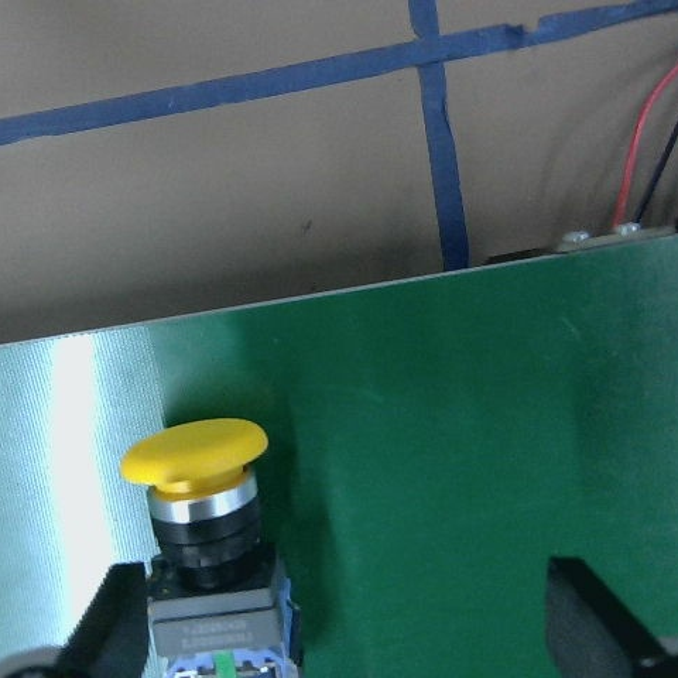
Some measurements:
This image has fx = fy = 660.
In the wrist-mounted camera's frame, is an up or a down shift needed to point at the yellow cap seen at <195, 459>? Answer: up
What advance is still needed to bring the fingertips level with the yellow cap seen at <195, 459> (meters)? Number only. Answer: 0.010
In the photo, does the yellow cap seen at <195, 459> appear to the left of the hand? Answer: yes
